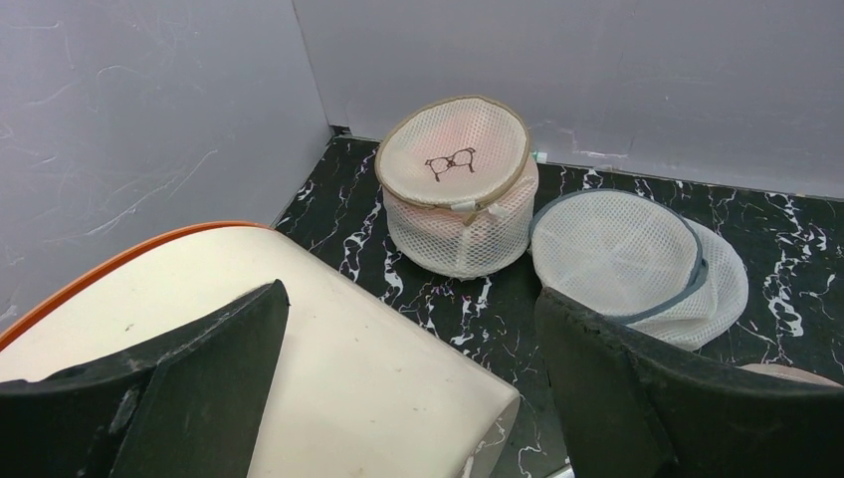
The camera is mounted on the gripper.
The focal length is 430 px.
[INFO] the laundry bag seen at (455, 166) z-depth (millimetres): 461
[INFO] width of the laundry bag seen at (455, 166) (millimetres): 163
